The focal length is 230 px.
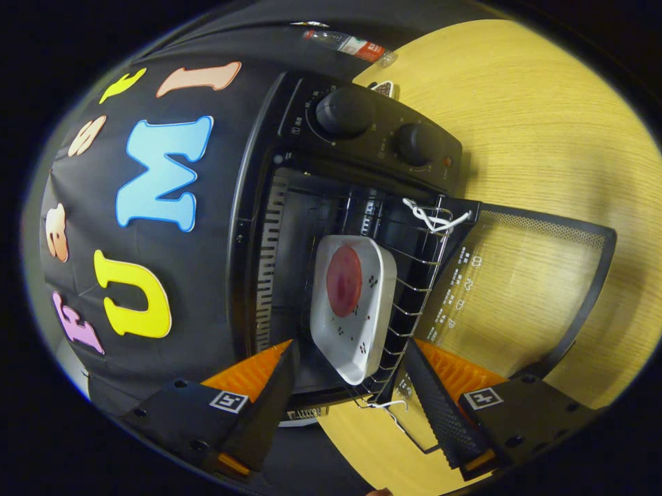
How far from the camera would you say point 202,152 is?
486mm

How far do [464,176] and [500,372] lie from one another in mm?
219

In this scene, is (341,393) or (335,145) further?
(341,393)

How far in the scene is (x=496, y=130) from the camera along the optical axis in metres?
0.147

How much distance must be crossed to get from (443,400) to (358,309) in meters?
0.128

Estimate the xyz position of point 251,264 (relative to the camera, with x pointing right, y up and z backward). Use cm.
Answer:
(-4.9, -1.1, -13.3)

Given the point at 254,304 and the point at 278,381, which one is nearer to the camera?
the point at 278,381

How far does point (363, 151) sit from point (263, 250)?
0.315 ft

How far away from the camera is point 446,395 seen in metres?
0.066

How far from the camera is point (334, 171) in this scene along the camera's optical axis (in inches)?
5.36

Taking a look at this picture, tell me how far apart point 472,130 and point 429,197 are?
11.8 cm

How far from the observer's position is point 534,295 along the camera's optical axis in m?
0.117

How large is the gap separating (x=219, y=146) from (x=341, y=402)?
0.674 metres

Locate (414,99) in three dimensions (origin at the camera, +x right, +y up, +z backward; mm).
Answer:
(116, 262, -253)

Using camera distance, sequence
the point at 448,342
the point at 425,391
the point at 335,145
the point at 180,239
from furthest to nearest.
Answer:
1. the point at 180,239
2. the point at 448,342
3. the point at 335,145
4. the point at 425,391

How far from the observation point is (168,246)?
515 mm

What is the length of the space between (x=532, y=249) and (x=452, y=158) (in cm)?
11.1

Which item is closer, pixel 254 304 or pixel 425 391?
pixel 425 391

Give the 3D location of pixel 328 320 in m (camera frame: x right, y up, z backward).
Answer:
(-0.004, -0.093, -0.241)

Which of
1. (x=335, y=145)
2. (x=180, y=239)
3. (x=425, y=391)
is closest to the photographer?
(x=425, y=391)

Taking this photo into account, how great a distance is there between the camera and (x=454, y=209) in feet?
0.502

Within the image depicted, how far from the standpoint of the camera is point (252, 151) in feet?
0.363

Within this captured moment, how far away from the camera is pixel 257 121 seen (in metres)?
0.106
